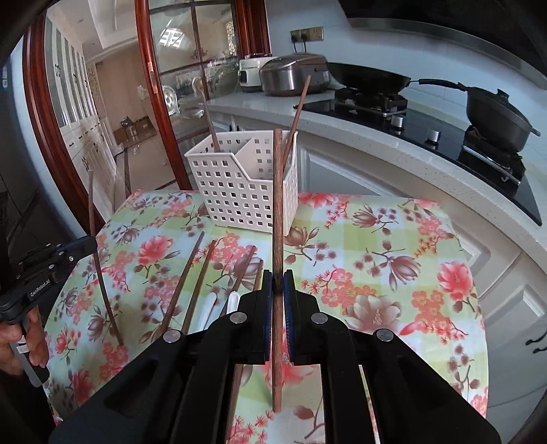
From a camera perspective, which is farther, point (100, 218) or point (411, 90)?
point (100, 218)

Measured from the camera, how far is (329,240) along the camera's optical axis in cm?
32.3

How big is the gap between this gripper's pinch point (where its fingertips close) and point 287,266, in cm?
17.0

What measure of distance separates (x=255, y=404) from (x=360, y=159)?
1.714 feet

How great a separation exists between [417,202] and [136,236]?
1.914ft

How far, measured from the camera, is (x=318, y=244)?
1.049 feet

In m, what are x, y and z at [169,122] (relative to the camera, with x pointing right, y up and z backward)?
(-0.671, 0.659, -1.100)

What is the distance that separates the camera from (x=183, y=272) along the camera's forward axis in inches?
11.95

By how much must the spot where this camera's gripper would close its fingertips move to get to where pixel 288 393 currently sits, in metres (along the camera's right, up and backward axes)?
(0.013, -0.143, -0.043)

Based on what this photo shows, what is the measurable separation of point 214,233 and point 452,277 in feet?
1.346

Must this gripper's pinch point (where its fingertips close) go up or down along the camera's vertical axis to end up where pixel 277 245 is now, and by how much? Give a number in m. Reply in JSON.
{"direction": "up", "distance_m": 0.026}

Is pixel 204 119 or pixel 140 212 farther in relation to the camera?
pixel 204 119

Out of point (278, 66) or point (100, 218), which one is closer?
point (278, 66)

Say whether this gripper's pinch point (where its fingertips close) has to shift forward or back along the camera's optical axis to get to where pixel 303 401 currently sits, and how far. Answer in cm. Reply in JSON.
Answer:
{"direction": "forward", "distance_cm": 3.5}

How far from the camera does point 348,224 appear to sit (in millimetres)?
344

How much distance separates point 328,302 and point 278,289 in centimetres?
16.2

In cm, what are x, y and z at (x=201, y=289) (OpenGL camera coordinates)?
(-10.4, -9.1, -27.9)

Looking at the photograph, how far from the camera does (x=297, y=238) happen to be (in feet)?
1.093

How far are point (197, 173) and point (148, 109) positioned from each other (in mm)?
2411

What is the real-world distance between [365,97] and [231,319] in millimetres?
728

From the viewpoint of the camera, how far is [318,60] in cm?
73.5

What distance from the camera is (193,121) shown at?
125.1cm

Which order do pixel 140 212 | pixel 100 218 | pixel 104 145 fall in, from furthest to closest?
pixel 104 145, pixel 100 218, pixel 140 212

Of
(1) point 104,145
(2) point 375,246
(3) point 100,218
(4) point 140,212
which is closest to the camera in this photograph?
(2) point 375,246

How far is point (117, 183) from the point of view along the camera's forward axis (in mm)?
2333

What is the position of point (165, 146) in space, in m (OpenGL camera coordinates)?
(-0.723, 0.528, -1.194)

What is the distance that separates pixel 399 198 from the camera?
0.375 meters
